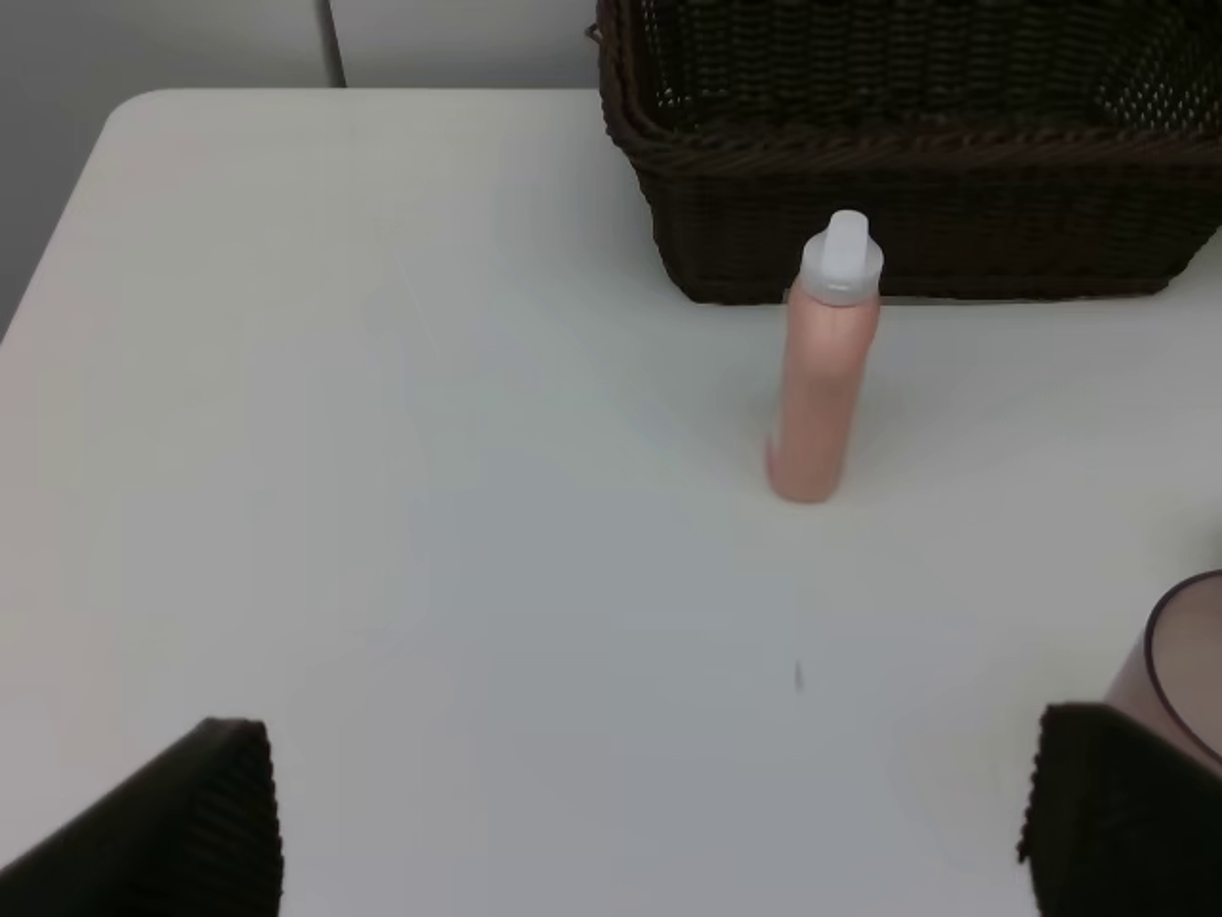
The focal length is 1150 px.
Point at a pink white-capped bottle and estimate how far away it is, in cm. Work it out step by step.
Position in the image: (825, 365)
Edge pixels: (785, 351), (865, 362)
Size in the image = √((865 - 785)² + (362 - 351)²) = 81 px
Real size ≈ 2.8 cm
Depth = focal length · real size / size in the image = 1150 · 2.8 / 81 = 39.8 cm
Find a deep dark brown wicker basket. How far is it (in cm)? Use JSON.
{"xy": [917, 213], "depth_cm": 49.0}
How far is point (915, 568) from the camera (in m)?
0.446
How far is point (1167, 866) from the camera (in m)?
0.096
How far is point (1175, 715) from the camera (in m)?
0.284
